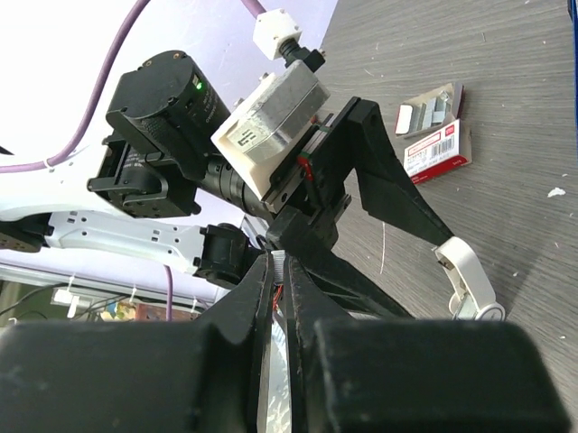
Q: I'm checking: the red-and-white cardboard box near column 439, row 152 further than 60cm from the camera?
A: no
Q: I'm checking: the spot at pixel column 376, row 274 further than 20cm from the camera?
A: yes
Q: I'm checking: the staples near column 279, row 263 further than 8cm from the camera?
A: yes
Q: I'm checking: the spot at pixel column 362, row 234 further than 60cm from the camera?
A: no
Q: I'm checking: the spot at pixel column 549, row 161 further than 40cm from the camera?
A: no
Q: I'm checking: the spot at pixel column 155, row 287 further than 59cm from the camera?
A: yes
